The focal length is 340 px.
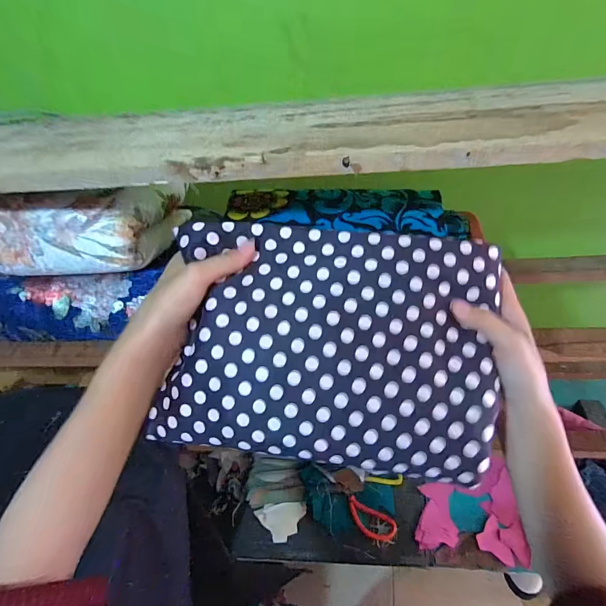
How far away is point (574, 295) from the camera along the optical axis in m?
0.659

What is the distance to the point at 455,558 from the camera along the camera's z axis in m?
0.593

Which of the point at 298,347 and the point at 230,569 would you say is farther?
the point at 230,569

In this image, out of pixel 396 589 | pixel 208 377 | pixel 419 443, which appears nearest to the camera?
pixel 419 443

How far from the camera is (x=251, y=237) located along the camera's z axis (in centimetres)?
30.1

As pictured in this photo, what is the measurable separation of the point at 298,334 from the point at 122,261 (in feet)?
0.802

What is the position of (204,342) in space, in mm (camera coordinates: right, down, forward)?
(-75, 32, 273)

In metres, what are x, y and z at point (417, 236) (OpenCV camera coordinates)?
(0.094, -0.052, 0.278)

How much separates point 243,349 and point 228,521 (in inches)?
24.89

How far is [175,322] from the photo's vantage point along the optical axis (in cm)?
27.8

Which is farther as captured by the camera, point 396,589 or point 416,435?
point 396,589

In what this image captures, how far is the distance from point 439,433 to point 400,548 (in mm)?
541

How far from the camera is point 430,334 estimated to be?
0.259m

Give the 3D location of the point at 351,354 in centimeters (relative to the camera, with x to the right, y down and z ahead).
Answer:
(3.8, 4.0, 25.7)

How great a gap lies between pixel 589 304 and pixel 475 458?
2.034 ft

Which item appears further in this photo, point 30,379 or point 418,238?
point 30,379

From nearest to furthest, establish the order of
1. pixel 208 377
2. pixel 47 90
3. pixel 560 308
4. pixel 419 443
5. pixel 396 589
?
pixel 419 443
pixel 208 377
pixel 47 90
pixel 560 308
pixel 396 589

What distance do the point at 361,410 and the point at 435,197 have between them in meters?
0.305

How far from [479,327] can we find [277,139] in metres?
0.229

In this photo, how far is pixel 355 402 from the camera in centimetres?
24.9

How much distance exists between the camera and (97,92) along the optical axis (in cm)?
65.3

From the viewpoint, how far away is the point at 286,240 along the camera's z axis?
11.67 inches

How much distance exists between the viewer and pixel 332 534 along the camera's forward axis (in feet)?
2.119
